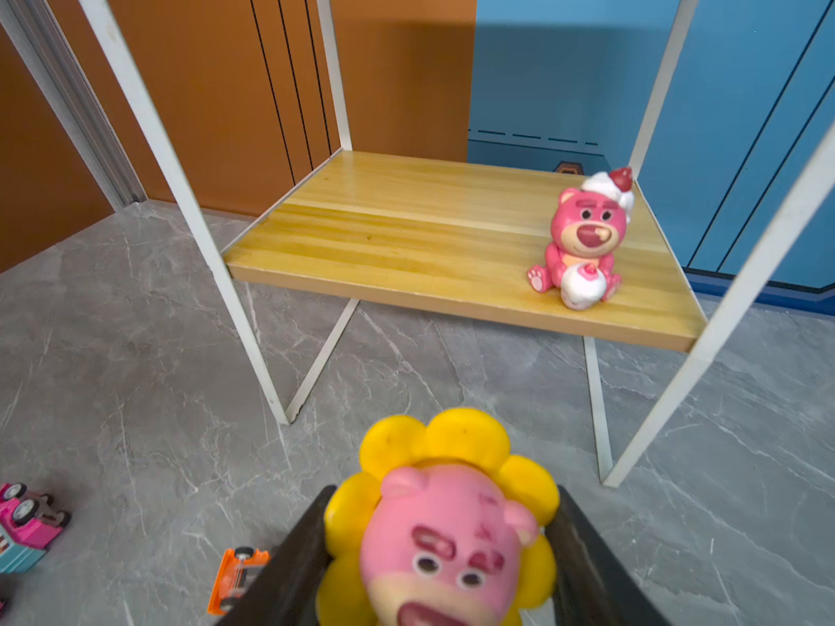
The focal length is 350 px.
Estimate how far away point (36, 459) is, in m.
0.289
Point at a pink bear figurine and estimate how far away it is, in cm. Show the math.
Pixel: (447, 536)
Edges: (361, 544), (529, 544)
Span in the image = 529 − 361 = 168 px
True span ≈ 3.6 cm
Distance from the camera = focal length × true span / span in the image = 350 × 3.6 / 168 = 7.5 cm
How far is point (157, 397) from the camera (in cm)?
33.5
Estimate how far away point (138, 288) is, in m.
0.446
